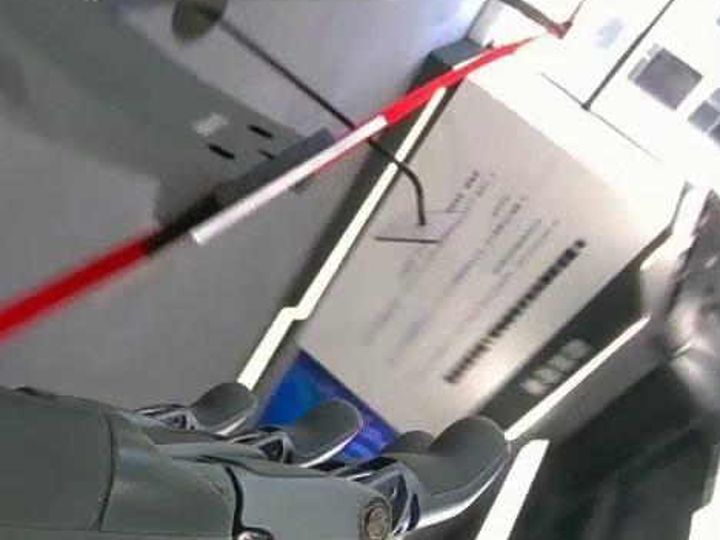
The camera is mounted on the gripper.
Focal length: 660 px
Pick the farther one: the surface at (483, 259) or the surface at (91, 174). Format: JSON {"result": "surface at (483, 259)"}
Depth estimate for the surface at (163, 3), please. In centimetres, please. Format: JSON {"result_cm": 200}
Which one is farther, camera-wise: the surface at (357, 73) or the surface at (103, 180)? Format: JSON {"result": "surface at (357, 73)"}
Which has the larger depth value, the surface at (583, 230) or the surface at (128, 214)? Format: JSON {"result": "surface at (583, 230)"}
Checking: how far is the surface at (103, 180) from the surface at (128, 214) in centimetres? Format: JSON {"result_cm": 29}
Determine the distance from the surface at (91, 174) to the surface at (483, 259). In centimetres, please. Format: JSON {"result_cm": 289}
